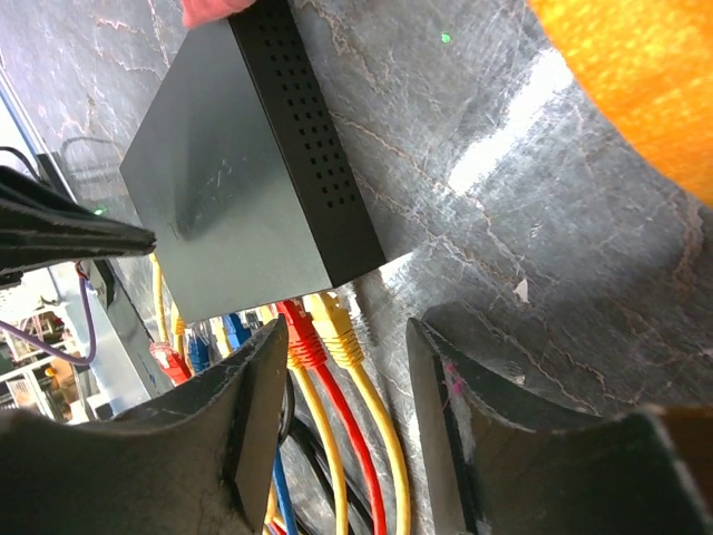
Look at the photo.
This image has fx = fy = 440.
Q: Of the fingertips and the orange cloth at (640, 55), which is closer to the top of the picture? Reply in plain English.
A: The orange cloth at (640, 55) is nearer the top of the picture than the fingertips.
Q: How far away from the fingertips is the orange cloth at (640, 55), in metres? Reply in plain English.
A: roughly 0.111 metres
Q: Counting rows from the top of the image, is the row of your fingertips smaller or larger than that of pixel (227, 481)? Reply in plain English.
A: The row number is smaller for the fingertips.
